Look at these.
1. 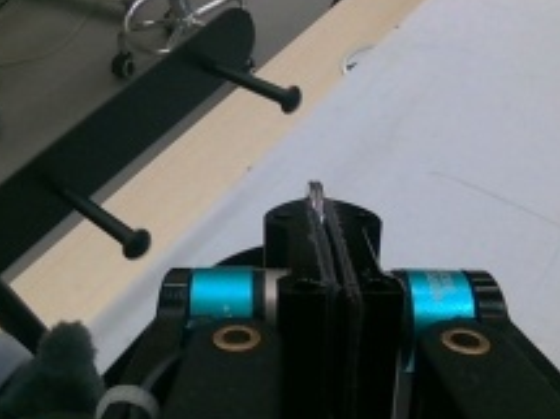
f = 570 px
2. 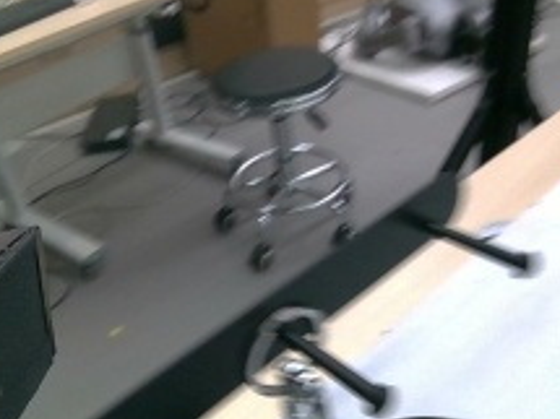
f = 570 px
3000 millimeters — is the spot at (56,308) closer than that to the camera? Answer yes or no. yes
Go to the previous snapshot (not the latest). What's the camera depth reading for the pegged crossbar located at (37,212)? It's 167 millimeters away.
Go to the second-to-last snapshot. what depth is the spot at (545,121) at Roughly 417 millimeters.
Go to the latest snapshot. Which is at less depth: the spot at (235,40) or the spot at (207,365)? The spot at (207,365) is nearer the lens.
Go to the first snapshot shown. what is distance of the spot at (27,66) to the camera Roughly 1627 millimeters from the viewpoint.
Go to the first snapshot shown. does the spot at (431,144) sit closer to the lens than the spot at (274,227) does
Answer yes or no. no
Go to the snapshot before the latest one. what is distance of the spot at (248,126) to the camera Roughly 461 millimeters from the viewpoint.
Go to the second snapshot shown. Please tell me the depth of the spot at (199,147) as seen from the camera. The camera is 1913 millimeters from the spot at (199,147).
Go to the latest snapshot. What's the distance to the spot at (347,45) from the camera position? Approximately 2628 millimeters.
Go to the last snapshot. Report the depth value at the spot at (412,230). Around 198 millimeters.
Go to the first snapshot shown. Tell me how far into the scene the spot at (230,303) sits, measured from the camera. Looks like 86 millimeters.
